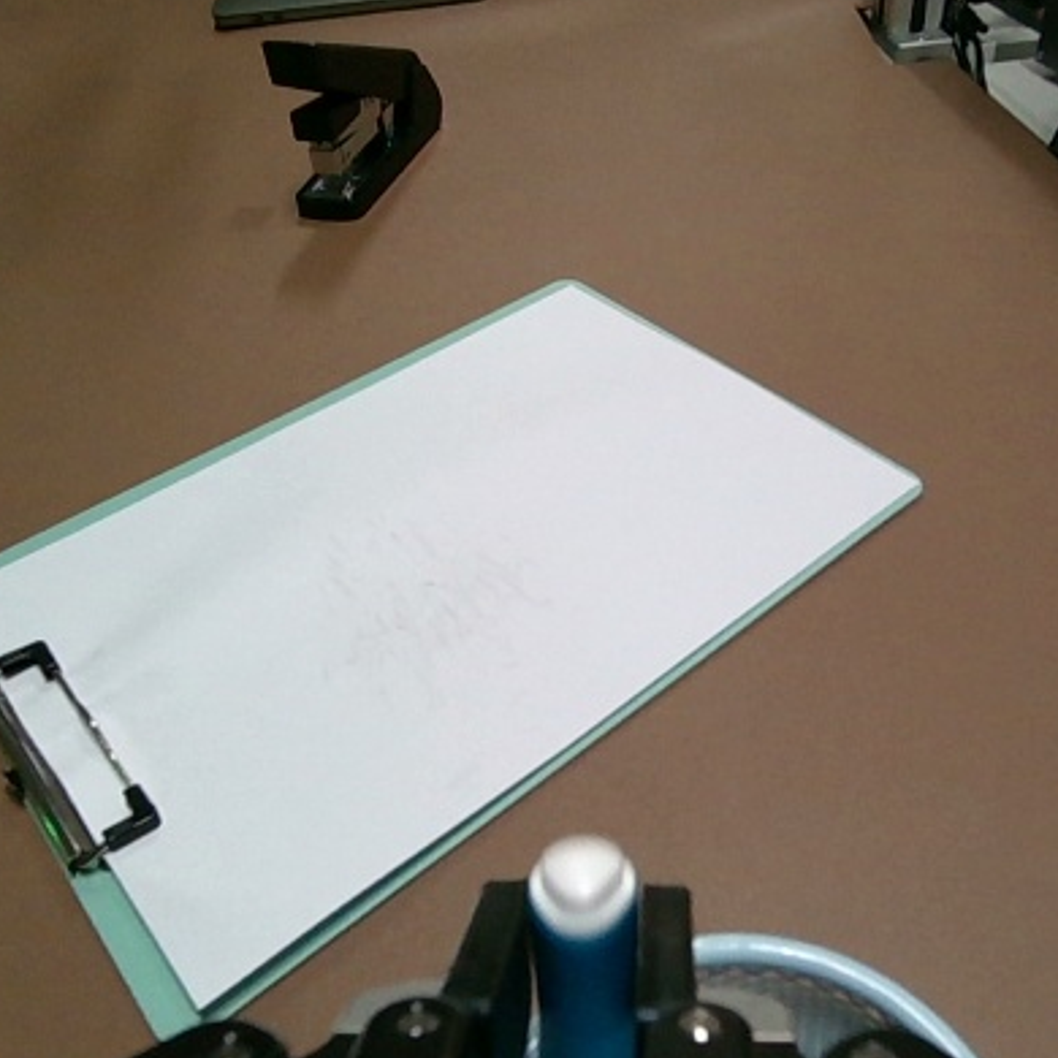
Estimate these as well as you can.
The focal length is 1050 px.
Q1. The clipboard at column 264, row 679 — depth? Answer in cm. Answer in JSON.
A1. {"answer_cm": 34.5}

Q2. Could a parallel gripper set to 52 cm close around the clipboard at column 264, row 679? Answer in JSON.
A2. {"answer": true}

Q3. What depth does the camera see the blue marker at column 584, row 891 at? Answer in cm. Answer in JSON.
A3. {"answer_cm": 14.5}

